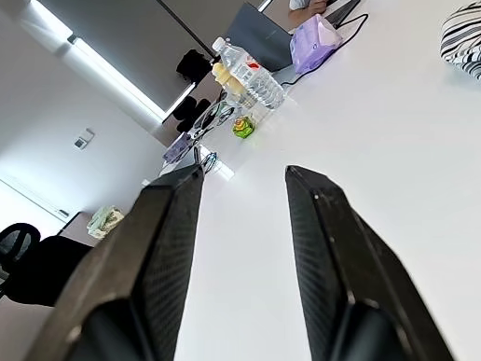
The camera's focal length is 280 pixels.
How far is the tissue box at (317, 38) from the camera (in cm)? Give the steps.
Actual span ≈ 13.2 cm
Opposite edges: (292, 60), (332, 26)
Span in the image = √((332 - 292)² + (60 - 26)²) = 52 px
Depth = focal length · actual span / span in the image = 280 · 13.2 / 52 = 71.1 cm
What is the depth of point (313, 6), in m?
1.227
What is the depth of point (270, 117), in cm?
75.6
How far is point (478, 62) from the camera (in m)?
0.268
